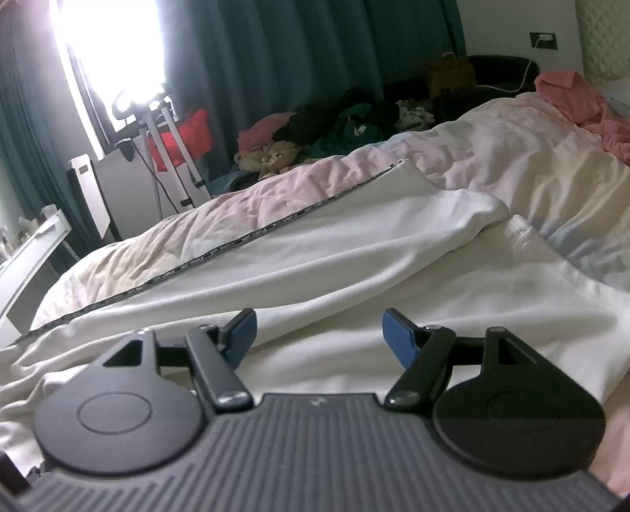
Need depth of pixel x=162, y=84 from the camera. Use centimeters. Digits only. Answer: 108.4
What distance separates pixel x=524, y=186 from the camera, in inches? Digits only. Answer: 14.6
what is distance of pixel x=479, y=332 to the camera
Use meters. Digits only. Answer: 0.223
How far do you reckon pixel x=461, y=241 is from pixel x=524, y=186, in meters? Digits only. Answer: 0.199
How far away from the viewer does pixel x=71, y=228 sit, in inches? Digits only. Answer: 53.8
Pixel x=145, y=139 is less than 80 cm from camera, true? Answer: no
